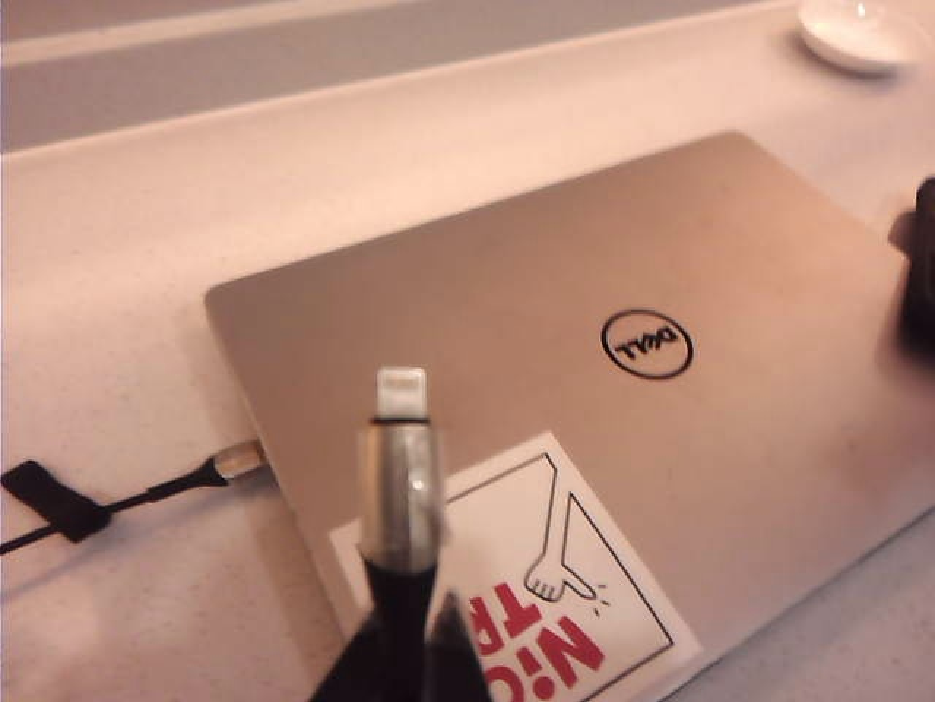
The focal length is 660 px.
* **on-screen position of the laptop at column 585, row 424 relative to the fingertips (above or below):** above
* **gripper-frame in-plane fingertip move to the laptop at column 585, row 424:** right by 2 inches and down by 3 inches
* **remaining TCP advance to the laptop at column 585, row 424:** 6 inches
